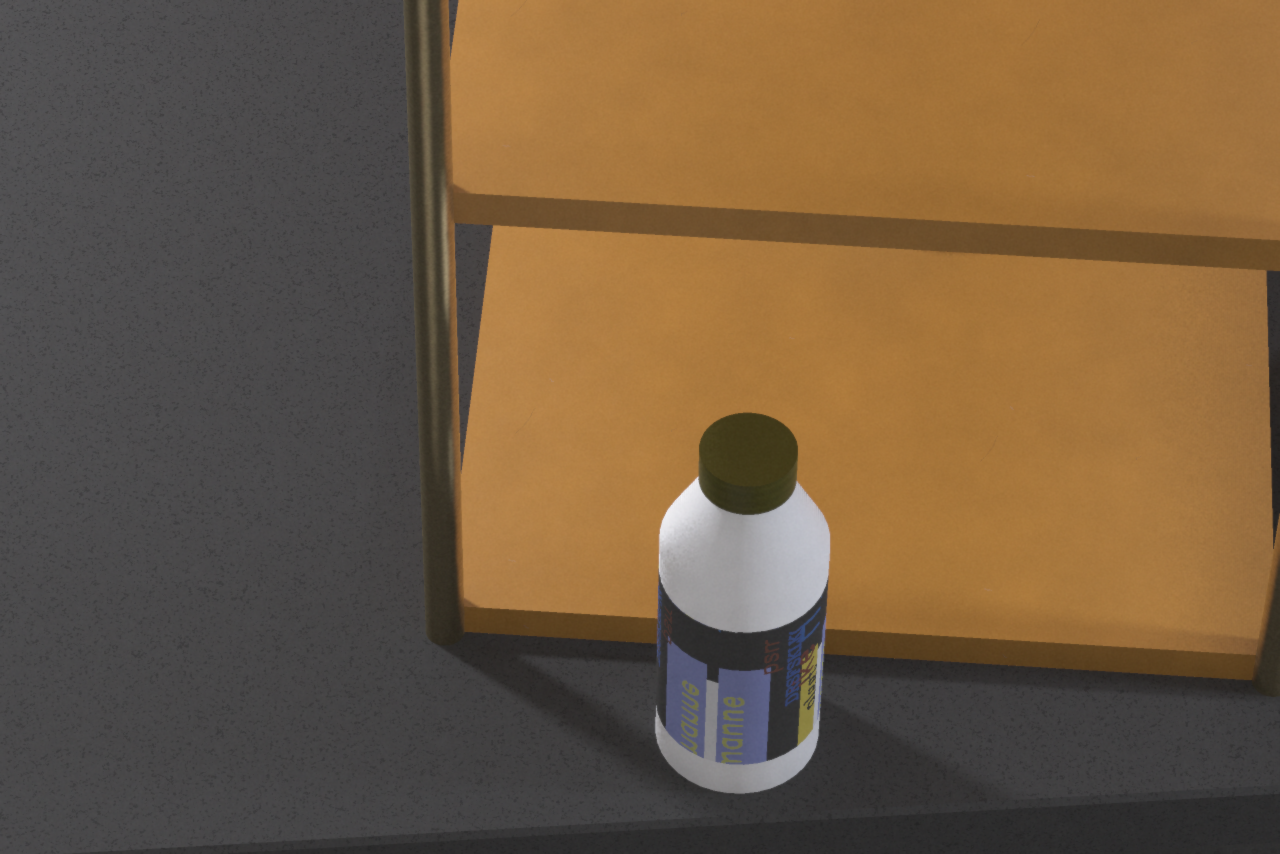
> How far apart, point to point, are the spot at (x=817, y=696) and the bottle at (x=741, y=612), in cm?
Roughly 7 cm.
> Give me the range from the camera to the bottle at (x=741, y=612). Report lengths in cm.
It's 145 cm away.
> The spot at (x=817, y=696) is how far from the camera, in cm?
151 cm.
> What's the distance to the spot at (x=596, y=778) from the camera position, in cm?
152 cm from the camera.
